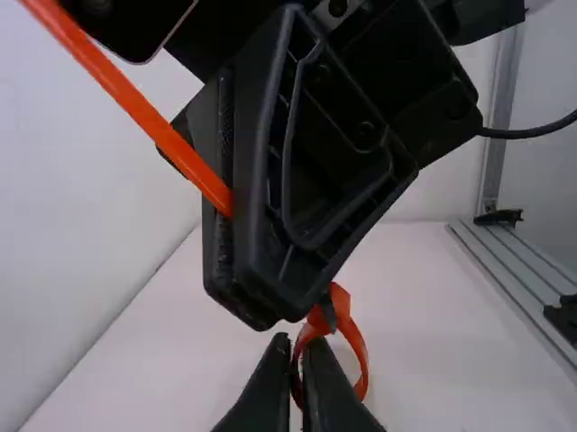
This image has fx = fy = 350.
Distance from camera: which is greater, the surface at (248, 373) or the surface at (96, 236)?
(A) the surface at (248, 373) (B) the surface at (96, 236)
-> B
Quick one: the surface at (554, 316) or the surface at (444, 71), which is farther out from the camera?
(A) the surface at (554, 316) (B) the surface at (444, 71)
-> A
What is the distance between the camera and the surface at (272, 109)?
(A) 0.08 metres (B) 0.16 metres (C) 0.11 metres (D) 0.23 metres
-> A
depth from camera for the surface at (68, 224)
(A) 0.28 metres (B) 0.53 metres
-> B
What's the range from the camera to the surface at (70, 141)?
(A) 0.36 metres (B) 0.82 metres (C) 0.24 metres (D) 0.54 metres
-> D
